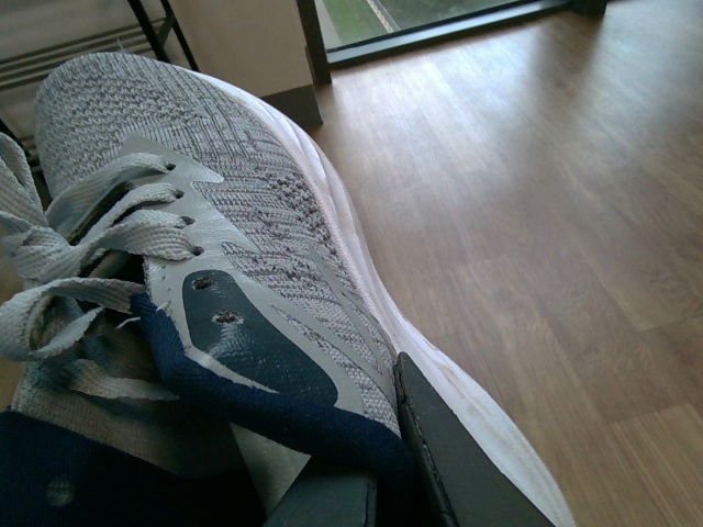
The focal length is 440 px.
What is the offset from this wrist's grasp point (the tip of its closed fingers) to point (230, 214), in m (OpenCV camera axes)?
(-0.037, -0.036, 0.006)

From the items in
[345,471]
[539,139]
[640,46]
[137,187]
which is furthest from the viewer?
[640,46]

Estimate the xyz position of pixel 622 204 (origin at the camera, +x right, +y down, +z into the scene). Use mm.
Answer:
(518, -123, 832)

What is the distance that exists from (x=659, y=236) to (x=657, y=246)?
0.087 ft

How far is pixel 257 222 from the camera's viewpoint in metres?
0.107

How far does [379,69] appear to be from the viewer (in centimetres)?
144.0

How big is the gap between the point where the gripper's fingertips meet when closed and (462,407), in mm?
42

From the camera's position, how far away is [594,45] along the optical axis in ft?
4.432

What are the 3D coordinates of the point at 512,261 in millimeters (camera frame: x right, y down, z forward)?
(284, -12, 774)

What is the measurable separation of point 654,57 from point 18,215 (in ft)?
5.167

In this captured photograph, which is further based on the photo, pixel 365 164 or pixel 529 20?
pixel 529 20

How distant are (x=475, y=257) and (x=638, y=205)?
13.25 inches

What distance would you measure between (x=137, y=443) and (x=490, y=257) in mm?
751

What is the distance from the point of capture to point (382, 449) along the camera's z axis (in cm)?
6.4

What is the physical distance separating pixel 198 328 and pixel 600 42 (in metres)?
1.681

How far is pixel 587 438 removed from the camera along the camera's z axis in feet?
1.845

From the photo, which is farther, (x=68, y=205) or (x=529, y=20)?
(x=529, y=20)

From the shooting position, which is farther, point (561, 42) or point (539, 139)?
point (561, 42)

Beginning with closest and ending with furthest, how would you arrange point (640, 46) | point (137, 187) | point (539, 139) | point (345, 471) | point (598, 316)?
point (345, 471)
point (137, 187)
point (598, 316)
point (539, 139)
point (640, 46)

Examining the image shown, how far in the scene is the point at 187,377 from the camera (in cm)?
6.2

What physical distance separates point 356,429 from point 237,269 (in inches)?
1.58

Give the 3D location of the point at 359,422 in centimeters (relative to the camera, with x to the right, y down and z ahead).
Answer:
(0.1, 2.3, 6.5)

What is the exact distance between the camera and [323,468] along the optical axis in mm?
63

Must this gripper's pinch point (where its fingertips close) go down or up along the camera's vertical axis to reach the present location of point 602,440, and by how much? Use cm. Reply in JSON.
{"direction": "down", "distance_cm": 19.9}

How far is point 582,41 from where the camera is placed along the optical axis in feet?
4.544

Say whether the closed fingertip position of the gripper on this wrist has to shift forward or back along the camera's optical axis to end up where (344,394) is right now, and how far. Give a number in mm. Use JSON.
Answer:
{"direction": "back", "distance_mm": 31}

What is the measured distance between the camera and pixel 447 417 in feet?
0.245
